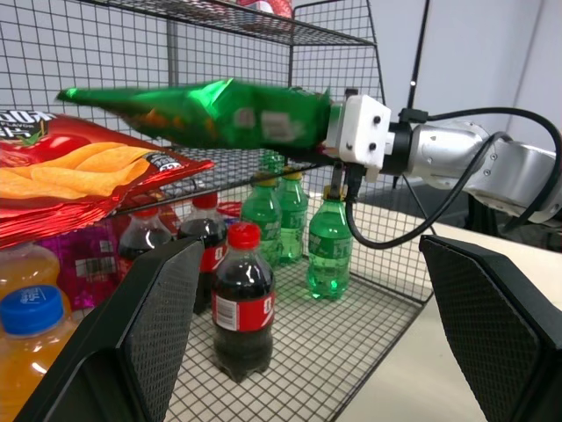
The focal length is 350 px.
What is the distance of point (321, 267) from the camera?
449 mm

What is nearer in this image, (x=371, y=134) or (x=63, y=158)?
(x=63, y=158)

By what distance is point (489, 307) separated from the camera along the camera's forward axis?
0.070 m

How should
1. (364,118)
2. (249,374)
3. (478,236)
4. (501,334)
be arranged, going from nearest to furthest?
(501,334), (364,118), (249,374), (478,236)

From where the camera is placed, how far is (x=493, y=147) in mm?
285

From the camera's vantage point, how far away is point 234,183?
24.8cm

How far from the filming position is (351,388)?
0.337 m

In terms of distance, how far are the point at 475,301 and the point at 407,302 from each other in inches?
17.22

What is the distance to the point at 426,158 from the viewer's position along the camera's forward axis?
0.292 m

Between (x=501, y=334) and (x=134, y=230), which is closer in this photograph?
(x=501, y=334)

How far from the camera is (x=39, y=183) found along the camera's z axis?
0.167 metres

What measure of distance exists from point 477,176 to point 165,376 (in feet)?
0.983

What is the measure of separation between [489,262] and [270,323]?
27.7 centimetres

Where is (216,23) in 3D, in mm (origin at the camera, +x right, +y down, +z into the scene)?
(-75, -226, 409)

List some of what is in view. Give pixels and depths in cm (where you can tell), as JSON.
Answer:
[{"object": "cola bottles", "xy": [239, 299], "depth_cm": 30.2}, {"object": "black wire rack", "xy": [263, 26]}, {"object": "green chip bag", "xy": [211, 114]}]

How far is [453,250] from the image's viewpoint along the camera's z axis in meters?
0.087

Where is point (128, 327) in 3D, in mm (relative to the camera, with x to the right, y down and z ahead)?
(-26, 20, 60)

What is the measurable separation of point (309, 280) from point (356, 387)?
0.155 meters
